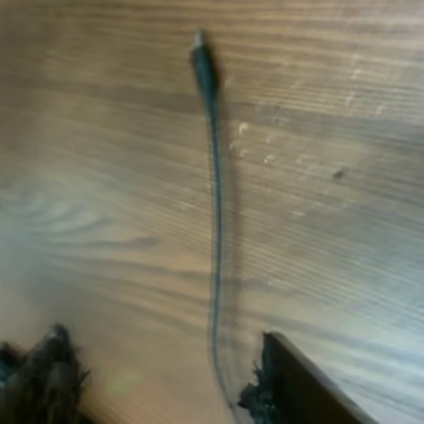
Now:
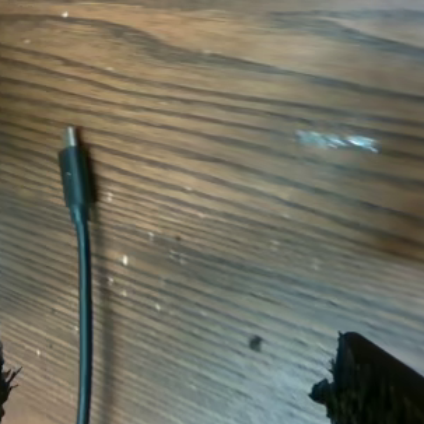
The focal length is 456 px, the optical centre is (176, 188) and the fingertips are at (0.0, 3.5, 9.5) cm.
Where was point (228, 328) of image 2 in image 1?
[320, 165]
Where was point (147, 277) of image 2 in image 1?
[258, 136]
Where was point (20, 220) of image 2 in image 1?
[167, 110]
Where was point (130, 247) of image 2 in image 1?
[245, 115]
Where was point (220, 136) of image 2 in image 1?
[307, 20]
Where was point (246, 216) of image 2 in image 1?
[329, 77]
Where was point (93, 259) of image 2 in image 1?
[218, 131]
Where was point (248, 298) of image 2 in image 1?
[334, 140]
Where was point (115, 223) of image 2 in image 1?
[233, 99]
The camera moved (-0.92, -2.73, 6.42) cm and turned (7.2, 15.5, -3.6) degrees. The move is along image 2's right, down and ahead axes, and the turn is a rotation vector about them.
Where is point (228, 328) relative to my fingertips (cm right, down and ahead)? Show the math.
In image 1: (320, 165)
Lens distortion: small
With the camera's turn undone = (320, 165) rotated by (-7.2, -15.5, 3.6) degrees = (192, 227)
Disparity in y = 227 − 328 = -101 px
Pixels from centre = 227 − 188 = 39 px
Depth = (focal length × move down − pixels from centre × move ahead) ÷ disparity = (456 × (-2.73) − 39 × 6.42) ÷ (-101) = (-1244.88 − 250.38) ÷ (-101) = -1495.26 ÷ (-101) = 14.8 cm
Right of the camera = (x − centre x) × depth ÷ focal length = (228 − 176) × 14.8 ÷ 456 = 1.7 cm
Down from the camera = (y − centre y) × depth ÷ focal length = (328 − 188) × 14.8 ÷ 456 = 4.5 cm
From the fingertips = (right, down, depth) − fingertips = (1.7, 4.5, 14.8) − (0.0, 3.5, 9.5) = (1.7, 1.0, 5.3) cm
Between the fingers? no
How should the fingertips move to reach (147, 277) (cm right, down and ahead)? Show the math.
In image 1: (258, 136)
Lens distortion: small
With the camera's turn undone = (258, 136) rotated by (-7.2, -15.5, 3.6) degrees = (135, 195)
Disparity in y = 195 − 277 = -82 px
Pixels from centre = 195 − 188 = 7 px
Depth = (focal length × move down − pixels from centre × move ahead) ÷ disparity = (456 × (-2.73) − 7 × 6.42) ÷ (-82) = (-1244.88 − 44.94) ÷ (-82) = -1289.82 ÷ (-82) = 15.7 cm
Right of the camera = (x − centre x) × depth ÷ focal length = (147 − 176) × 15.7 ÷ 456 = -1.0 cm
Down from the camera = (y − centre y) × depth ÷ focal length = (277 − 188) × 15.7 ÷ 456 = 3.1 cm
From the fingertips = (right, down, depth) − fingertips = (-1.0, 3.1, 15.7) − (0.0, 3.5, 9.5) = (-1.0, -0.4, 6.2) cm
Between the fingers? no
